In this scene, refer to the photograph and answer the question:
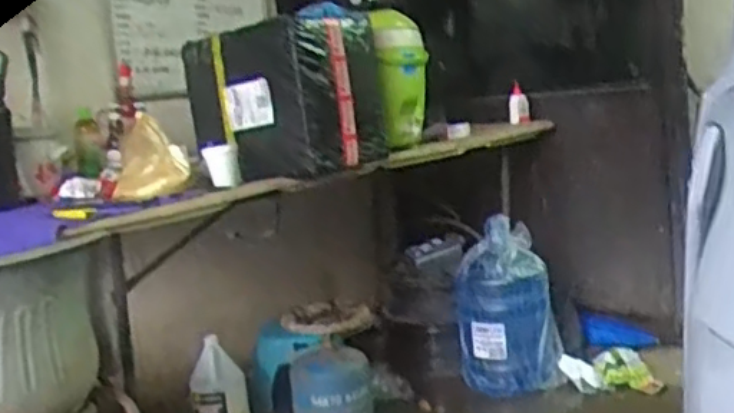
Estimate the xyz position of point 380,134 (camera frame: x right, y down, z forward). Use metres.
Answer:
(0.032, -0.169, 1.980)

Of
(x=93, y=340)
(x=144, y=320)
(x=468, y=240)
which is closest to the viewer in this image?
(x=93, y=340)

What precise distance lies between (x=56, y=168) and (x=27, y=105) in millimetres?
159

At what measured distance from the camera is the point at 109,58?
2156 millimetres

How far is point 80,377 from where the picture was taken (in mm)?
1569

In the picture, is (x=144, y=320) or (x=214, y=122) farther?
(x=144, y=320)

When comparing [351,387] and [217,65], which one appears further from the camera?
[351,387]

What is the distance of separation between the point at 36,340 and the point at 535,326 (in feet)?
4.550

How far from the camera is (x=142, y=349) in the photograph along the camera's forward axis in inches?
91.90

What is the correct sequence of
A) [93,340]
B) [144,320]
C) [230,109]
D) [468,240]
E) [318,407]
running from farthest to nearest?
[468,240] → [144,320] → [318,407] → [230,109] → [93,340]

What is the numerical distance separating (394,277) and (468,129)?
50.7cm

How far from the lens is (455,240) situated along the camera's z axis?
8.725 feet

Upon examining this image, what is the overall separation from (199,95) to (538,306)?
1.096 m

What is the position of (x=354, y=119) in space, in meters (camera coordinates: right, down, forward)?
(-0.027, -0.192, 1.880)

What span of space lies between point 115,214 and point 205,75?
512 mm

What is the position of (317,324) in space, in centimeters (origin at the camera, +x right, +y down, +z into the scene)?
(-12.5, 29.8, 213.8)

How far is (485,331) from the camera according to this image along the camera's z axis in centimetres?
233.4

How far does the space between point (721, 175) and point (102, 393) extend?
1.532 m

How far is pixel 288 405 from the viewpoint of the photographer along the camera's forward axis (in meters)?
2.187

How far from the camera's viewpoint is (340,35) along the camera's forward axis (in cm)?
184.4

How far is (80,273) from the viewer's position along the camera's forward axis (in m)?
1.460

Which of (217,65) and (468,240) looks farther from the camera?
(468,240)

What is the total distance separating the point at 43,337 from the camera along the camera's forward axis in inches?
56.29
